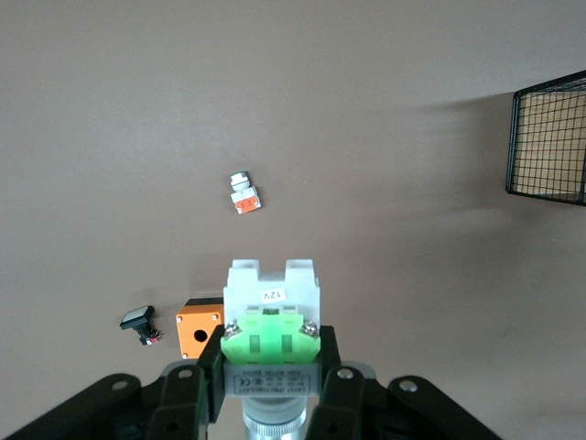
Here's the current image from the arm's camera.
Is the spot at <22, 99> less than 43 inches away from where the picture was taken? yes
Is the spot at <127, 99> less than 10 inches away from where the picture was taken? no
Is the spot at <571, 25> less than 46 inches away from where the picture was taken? yes
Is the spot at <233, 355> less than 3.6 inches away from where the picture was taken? no
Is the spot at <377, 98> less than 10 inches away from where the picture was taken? no
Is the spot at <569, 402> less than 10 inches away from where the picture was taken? no
